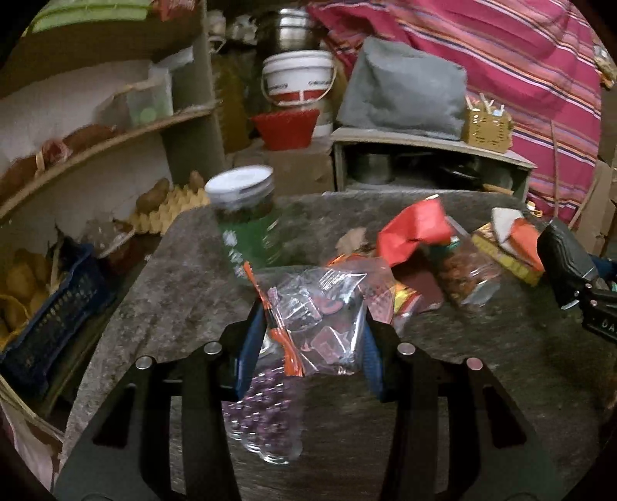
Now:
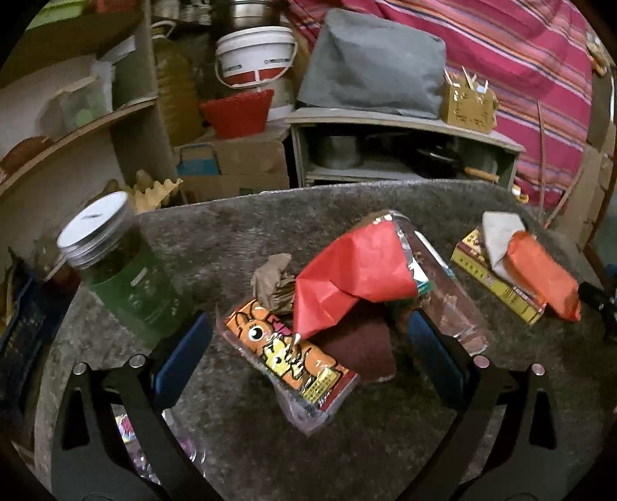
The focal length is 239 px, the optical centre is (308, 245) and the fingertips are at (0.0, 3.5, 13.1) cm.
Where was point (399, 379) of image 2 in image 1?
[445, 311]
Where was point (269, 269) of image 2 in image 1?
[351, 235]
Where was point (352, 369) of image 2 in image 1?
[418, 290]
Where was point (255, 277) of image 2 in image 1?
[339, 242]
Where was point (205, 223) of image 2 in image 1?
[284, 211]
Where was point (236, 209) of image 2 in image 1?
[308, 203]
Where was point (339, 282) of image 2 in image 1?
[407, 234]
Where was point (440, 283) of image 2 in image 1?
[465, 245]
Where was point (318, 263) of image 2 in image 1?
[393, 223]
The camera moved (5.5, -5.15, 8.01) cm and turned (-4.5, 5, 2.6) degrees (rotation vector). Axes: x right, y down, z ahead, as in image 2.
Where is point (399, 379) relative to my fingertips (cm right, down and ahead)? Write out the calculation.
Match in image 1: (445, 311)
Lens distortion: too large to triangulate
Depth by eye ≈ 13.9 cm
Right of the camera ≈ 6.4 cm
Down from the camera ≈ 9.4 cm
From the fingertips = (right, down, depth) − fingertips = (6.4, 9.4, 13.9) − (0.0, 3.5, 13.1) = (6.4, 5.9, 0.8) cm
Is that point where the fingertips would close? no
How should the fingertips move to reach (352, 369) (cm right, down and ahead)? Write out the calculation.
Match in image 1: (418, 290)
Lens distortion: too large to triangulate
Depth by eye ≈ 14.1 cm
Right of the camera ≈ 2.9 cm
Down from the camera ≈ 8.2 cm
From the fingertips = (right, down, depth) − fingertips = (2.9, 8.2, 14.1) − (0.0, 3.5, 13.1) = (2.9, 4.7, 1.0) cm
Is that point where the fingertips would close? no
